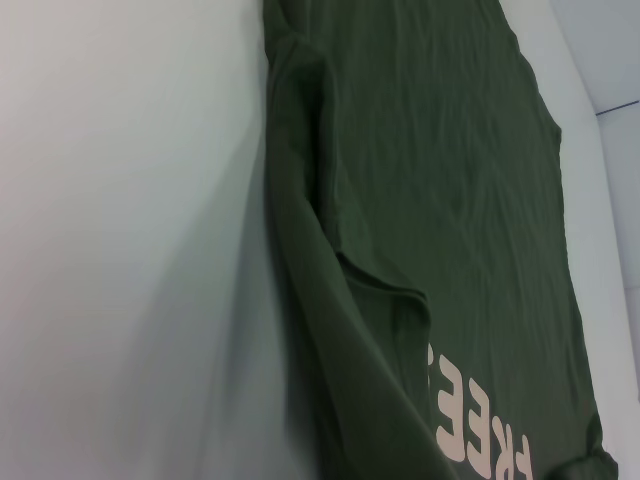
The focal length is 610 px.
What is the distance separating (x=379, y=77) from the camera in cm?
35.9

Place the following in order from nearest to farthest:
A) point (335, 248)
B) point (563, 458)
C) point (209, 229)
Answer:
point (209, 229) < point (335, 248) < point (563, 458)

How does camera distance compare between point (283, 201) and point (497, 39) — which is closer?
point (283, 201)

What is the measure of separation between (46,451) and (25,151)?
0.07 metres

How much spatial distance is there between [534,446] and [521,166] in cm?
27.5

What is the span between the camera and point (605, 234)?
0.97 meters

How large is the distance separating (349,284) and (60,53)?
14.9 centimetres

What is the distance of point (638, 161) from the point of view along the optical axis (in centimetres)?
110.8

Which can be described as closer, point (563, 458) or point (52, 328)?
point (52, 328)

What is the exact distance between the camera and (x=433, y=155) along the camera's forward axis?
0.41 m

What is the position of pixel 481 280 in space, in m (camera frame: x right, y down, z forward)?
(0.117, 0.026, 0.426)

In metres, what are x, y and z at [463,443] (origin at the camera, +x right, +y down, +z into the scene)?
(0.084, 0.111, 0.342)

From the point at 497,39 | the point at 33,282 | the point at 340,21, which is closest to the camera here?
the point at 33,282

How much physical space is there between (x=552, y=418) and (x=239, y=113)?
1.270ft

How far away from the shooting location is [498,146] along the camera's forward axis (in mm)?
543

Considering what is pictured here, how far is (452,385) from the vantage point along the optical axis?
1.139 feet

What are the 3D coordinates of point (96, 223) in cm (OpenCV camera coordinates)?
(-6.0, -0.6, 17.1)

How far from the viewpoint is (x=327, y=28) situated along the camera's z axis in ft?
1.03

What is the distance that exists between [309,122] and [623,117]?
110.0cm

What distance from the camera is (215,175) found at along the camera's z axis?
217 mm

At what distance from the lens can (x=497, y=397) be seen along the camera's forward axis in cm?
40.1

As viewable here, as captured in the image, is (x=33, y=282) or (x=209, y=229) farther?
(x=209, y=229)

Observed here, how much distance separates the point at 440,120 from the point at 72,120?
1.009ft
